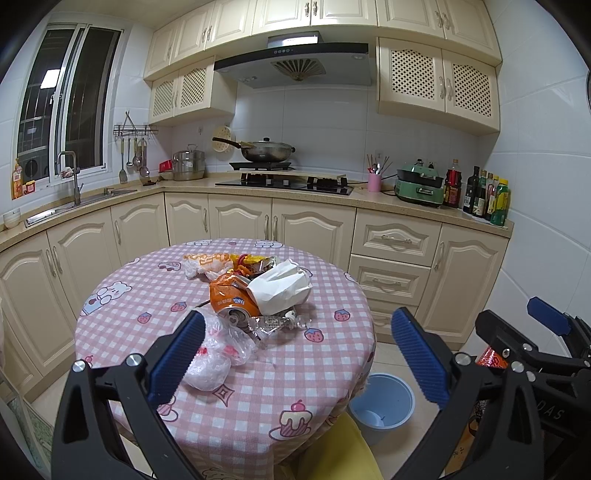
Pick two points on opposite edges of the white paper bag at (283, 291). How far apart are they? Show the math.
Actual size ≈ 6.7 cm
Edge pixels: (271, 269), (292, 306)
Apparent size = sqrt((292 - 271)^2 + (306 - 269)^2) = 43 px
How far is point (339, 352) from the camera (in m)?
0.280
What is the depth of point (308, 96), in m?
1.361
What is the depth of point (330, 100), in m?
1.325
